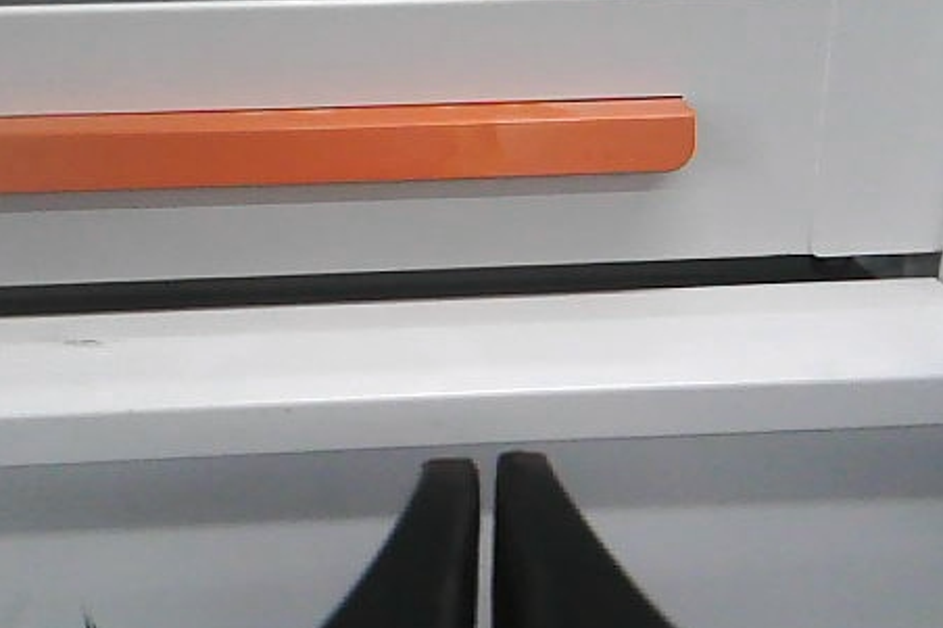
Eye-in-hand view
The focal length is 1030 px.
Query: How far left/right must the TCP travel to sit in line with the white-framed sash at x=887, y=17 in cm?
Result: Looks like 14.3 cm to the right.
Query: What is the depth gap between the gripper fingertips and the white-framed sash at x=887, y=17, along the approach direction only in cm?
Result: 26.8 cm along the approach axis.
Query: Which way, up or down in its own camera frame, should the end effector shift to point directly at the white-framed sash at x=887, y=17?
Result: The gripper should go up.
